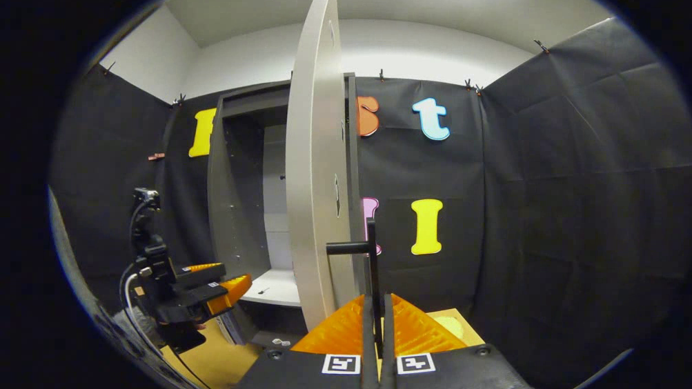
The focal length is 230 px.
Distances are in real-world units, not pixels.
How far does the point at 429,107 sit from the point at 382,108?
242 mm

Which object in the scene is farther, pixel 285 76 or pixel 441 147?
pixel 285 76

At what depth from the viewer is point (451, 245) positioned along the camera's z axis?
3.182 ft

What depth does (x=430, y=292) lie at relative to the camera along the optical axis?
38.18 inches

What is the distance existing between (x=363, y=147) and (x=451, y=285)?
2.964ft

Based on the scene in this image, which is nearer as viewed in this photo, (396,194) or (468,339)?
(468,339)

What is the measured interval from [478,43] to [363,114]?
1.335 m

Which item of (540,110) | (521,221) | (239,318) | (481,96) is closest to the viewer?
(239,318)

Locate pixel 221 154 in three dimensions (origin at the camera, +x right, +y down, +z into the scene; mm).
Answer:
(-347, -121, 534)

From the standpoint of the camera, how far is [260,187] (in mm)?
759

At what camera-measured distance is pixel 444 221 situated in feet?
3.186

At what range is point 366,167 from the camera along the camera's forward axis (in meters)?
0.963

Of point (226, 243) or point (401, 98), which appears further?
point (401, 98)

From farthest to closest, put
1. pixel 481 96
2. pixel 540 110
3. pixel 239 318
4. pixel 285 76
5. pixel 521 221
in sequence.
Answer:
1. pixel 285 76
2. pixel 481 96
3. pixel 521 221
4. pixel 540 110
5. pixel 239 318

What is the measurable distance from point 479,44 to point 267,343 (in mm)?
2336

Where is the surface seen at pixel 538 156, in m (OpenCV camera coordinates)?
(0.758, -0.175, 0.626)

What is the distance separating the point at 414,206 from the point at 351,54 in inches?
42.68

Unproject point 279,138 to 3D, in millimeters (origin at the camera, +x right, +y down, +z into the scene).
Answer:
(-257, -240, 797)

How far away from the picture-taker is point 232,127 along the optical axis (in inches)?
23.08

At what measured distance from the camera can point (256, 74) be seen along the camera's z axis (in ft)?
3.662

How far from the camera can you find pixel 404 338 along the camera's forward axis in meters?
0.078

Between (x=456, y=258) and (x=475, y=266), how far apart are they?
141mm

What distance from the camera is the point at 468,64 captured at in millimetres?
1091
